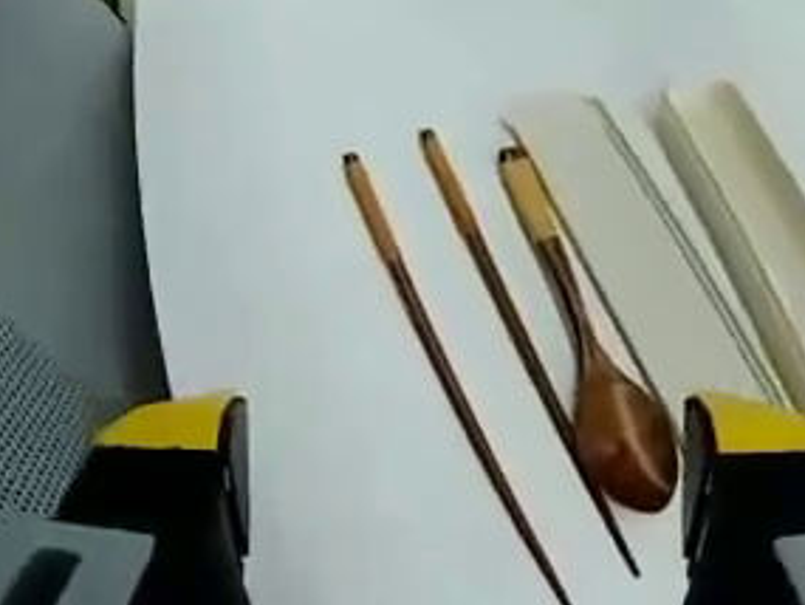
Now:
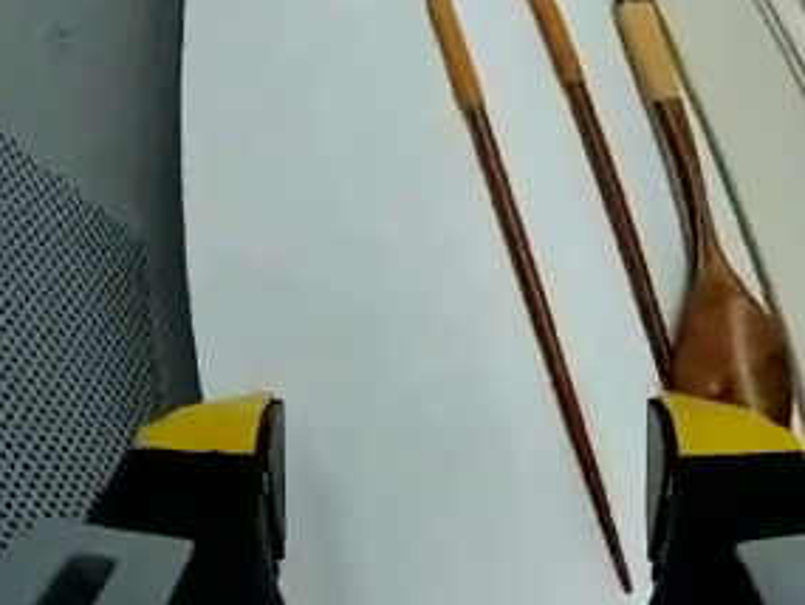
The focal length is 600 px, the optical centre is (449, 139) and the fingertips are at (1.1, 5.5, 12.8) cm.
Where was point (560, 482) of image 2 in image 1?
[500, 537]
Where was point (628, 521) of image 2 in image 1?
[564, 564]
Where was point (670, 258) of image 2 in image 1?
[563, 361]
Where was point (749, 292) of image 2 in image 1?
[629, 378]
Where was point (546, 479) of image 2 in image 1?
[487, 536]
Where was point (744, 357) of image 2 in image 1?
[631, 426]
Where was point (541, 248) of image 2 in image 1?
[461, 367]
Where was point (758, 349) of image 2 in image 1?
[642, 419]
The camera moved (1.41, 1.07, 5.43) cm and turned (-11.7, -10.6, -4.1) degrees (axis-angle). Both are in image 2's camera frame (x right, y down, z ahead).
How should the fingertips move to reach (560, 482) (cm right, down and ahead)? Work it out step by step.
Same point in image 1: (500, 537)
Lens distortion: too large to triangulate
Depth by eye: about 15.6 cm
Right of the camera: about 3.3 cm
Down from the camera: about 10.2 cm
From the fingertips = (right, down, depth) - fingertips = (3.3, 10.2, 15.6) - (1.1, 5.5, 12.8) = (2.2, 4.7, 2.8) cm
Would closing now pinch that exact spot? no
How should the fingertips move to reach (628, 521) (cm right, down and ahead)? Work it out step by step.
Same point in image 1: (564, 564)
Lens distortion: too large to triangulate
Depth by eye: about 14.9 cm
Right of the camera: about 5.4 cm
Down from the camera: about 11.6 cm
From the fingertips = (right, down, depth) - fingertips = (5.4, 11.6, 14.9) - (1.1, 5.5, 12.8) = (4.3, 6.1, 2.1) cm
Would closing now pinch that exact spot? no
